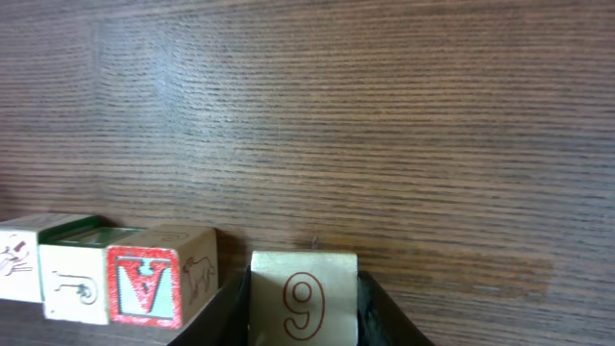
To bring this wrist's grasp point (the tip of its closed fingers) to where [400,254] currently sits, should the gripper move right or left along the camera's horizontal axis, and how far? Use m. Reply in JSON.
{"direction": "right", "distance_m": 0.038}

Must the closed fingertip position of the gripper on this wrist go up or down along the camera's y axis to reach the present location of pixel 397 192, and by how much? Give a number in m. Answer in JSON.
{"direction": "up", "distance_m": 0.027}

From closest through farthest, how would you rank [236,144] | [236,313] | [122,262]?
1. [236,313]
2. [122,262]
3. [236,144]

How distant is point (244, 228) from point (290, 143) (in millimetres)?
41

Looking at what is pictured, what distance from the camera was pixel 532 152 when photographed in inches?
4.38

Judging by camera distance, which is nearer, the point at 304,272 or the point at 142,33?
the point at 304,272

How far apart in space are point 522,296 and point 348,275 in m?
0.08

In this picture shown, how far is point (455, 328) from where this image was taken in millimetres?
121

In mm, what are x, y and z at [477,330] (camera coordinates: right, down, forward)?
(67, 61, 119)

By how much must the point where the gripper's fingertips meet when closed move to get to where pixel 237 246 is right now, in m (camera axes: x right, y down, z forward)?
(-0.028, -0.003, 0.039)

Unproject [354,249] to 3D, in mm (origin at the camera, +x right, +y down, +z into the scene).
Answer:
(20, 31, 125)

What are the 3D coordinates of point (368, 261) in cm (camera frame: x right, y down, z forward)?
(2.5, 3.6, 12.4)

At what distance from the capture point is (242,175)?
13.1cm

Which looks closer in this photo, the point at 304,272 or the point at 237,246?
the point at 304,272

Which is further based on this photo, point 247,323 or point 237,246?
point 237,246

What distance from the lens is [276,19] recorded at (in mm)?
124

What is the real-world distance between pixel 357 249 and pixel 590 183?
0.281ft

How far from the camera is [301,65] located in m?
0.12

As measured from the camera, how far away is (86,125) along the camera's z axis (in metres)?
0.14

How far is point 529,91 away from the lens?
4.36 inches

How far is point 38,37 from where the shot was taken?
142 mm

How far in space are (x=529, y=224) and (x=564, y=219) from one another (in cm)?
1.1

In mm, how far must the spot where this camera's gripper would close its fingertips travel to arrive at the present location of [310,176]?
45

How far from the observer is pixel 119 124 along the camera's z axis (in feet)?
0.45

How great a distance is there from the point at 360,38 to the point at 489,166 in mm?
68

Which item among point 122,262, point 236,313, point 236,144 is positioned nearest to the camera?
point 236,313
